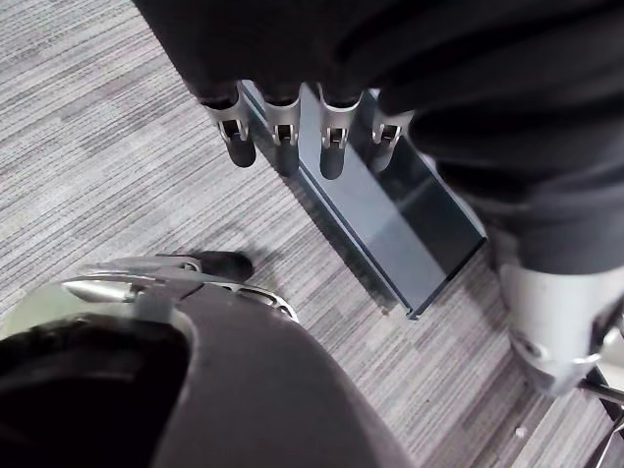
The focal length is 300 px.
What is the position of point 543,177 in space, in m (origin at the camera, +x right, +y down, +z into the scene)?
(0.048, -0.012, 0.061)

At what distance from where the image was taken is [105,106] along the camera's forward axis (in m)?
0.583

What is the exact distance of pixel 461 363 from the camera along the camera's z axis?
710 mm

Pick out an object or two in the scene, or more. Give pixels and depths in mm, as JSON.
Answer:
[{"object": "grey carpet floor", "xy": [107, 165], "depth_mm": 571}]

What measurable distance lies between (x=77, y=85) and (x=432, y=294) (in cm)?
76.1

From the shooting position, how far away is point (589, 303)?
0.082 meters

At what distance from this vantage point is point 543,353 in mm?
100

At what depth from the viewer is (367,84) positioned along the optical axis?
7.4 cm

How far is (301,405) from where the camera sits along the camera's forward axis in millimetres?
102

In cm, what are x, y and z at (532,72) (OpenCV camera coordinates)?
(3.7, -2.7, 5.0)

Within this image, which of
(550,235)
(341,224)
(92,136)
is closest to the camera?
(550,235)

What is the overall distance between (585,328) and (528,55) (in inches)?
3.37

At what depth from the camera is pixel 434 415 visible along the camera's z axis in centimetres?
67.7

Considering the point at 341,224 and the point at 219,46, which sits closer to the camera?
the point at 219,46

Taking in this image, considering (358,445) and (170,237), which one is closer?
(358,445)

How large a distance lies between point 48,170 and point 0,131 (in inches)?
3.83

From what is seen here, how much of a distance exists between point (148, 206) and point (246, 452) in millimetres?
600

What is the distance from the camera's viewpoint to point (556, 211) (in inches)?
2.55
